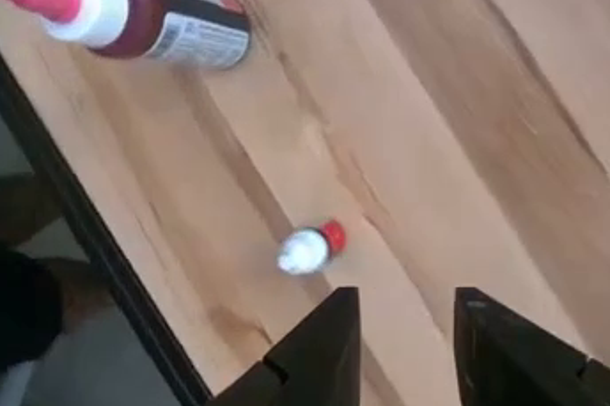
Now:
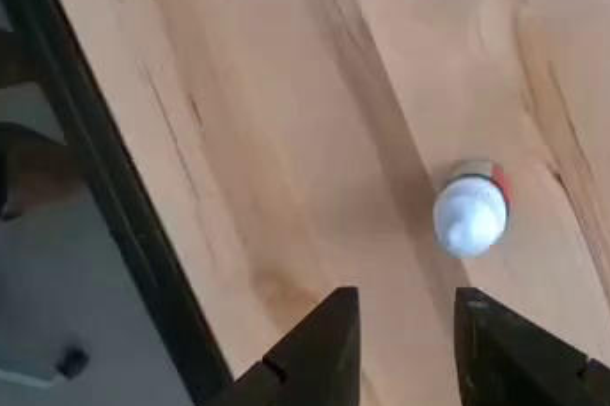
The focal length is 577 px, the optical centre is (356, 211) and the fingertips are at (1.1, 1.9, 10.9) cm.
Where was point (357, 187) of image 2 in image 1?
[258, 247]
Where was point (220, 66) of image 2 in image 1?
[165, 184]
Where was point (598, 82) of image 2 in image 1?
[377, 160]
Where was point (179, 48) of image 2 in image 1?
[140, 177]
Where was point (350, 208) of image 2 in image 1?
[257, 261]
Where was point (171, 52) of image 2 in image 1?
[135, 180]
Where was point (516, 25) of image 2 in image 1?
[326, 137]
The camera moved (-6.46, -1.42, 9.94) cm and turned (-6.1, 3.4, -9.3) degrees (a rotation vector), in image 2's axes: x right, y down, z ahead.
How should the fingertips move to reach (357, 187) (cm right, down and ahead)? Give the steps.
Same point in image 1: (258, 247)
Lens distortion: small
With the camera's turn undone = (258, 247) rotated by (6.1, -3.4, 9.3) degrees = (223, 166)
Disparity in x = 223 − 357 = -134 px
Pixels from centre = 223 − 356 = -133 px
Depth = (focal length × move right − pixels from centre × move ahead) / disparity = (577 × (-6.46) − (-133) × 9.94) / (-134) = (-3727.42 − (-1322.02)) / (-134) = -2405.4 / (-134) = 18.0 cm
Right of the camera = (x − centre x) × depth / focal length = (357 − 356) × 18.0 / 577 = 0.0 cm
Down from the camera = (y − centre y) × depth / focal length = (187 − 211) × 18.0 / 577 = -0.7 cm
From the fingertips = (right, down, depth) − fingertips = (0.0, -0.7, 18.0) − (1.1, 1.9, 10.9) = (-1.1, -2.6, 7.1) cm
Would the fingertips close on that exact spot? no
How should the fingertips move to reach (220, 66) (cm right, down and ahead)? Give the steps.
Same point in image 1: (165, 184)
Lens distortion: small
With the camera's turn undone = (165, 184) rotated by (6.1, -3.4, 9.3) degrees = (136, 86)
Disparity in x = 136 − 220 = -84 px
Pixels from centre = 136 − 356 = -220 px
Depth = (focal length × move right − pixels from centre × move ahead) / disparity = (577 × (-6.46) − (-220) × 9.94) / (-84) = (-3727.42 − (-2186.8)) / (-84) = -1540.62 / (-84) = 18.3 cm
Right of the camera = (x − centre x) × depth / focal length = (220 − 356) × 18.3 / 577 = -4.3 cm
Down from the camera = (y − centre y) × depth / focal length = (66 − 211) × 18.3 / 577 = -4.6 cm
From the fingertips = (right, down, depth) − fingertips = (-4.3, -4.6, 18.3) − (1.1, 1.9, 10.9) = (-5.4, -6.5, 7.4) cm
Would the fingertips close on that exact spot? no
